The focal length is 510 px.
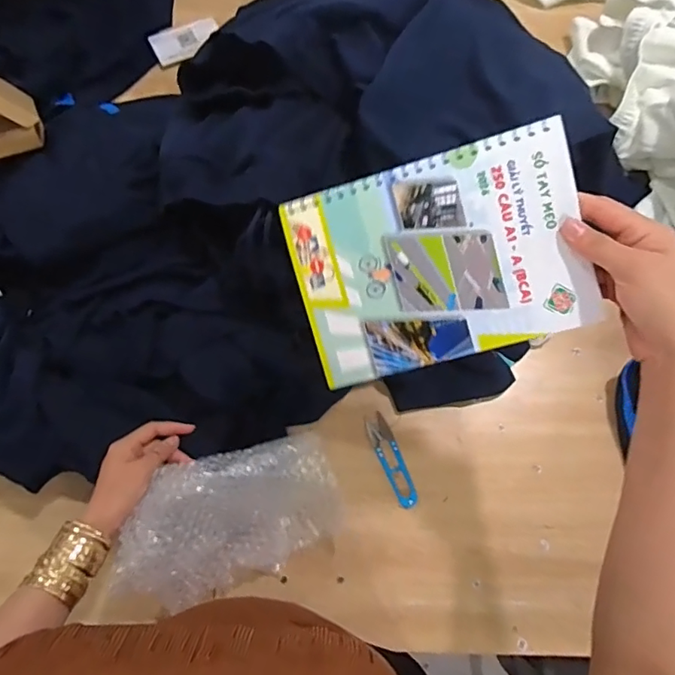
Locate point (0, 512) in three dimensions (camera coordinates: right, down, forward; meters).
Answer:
(-0.428, 0.221, 0.654)

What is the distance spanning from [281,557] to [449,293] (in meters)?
0.37

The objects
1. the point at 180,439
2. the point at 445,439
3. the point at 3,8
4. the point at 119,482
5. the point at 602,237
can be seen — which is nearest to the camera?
the point at 602,237

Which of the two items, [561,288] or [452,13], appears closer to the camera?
[561,288]

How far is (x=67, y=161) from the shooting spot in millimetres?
616

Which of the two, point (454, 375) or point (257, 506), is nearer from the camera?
point (257, 506)

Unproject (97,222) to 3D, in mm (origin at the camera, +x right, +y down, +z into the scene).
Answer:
(-281, -135, 601)

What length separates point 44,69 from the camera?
0.83 metres

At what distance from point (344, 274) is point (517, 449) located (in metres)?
0.39

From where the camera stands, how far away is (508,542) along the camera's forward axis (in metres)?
0.60

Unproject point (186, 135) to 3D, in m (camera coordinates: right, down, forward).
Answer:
(-0.158, -0.212, 0.539)

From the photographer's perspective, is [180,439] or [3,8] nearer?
[180,439]

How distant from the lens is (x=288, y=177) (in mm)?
505

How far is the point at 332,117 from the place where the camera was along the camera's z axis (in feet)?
1.81

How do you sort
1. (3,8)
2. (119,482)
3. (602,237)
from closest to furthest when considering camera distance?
1. (602,237)
2. (119,482)
3. (3,8)

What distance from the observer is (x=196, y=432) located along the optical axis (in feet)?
1.96

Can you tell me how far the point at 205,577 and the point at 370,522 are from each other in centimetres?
19.6

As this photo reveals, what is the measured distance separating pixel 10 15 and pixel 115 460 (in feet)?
2.67

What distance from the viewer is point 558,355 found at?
666 mm

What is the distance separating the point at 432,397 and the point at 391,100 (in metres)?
0.35

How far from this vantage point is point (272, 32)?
0.50 m

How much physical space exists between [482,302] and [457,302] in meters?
0.02

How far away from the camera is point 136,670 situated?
0.25 metres
